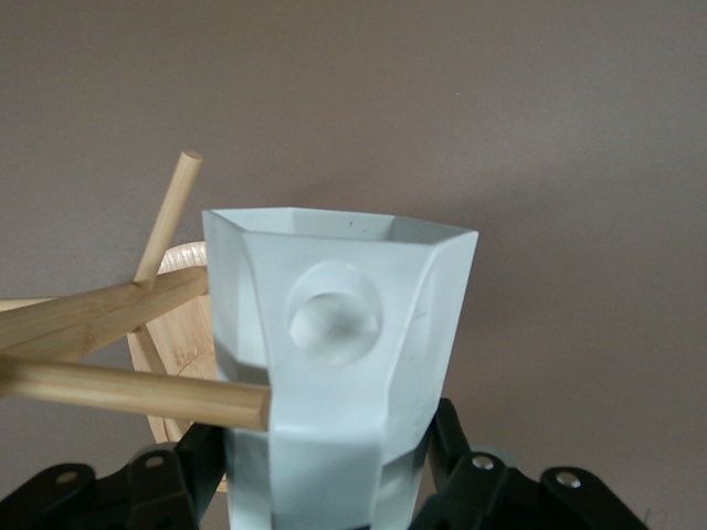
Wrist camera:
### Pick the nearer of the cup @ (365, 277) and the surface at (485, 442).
Looks like the cup @ (365, 277).

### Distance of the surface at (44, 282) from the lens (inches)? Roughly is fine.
It's roughly 14 in from the lens.

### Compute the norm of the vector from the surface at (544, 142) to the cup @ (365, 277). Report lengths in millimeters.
Approximately 359 mm.

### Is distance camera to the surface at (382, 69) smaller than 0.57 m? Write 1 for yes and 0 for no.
1

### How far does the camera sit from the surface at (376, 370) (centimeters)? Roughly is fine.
That's 10 cm.

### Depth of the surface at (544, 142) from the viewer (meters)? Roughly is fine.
About 0.39 m.

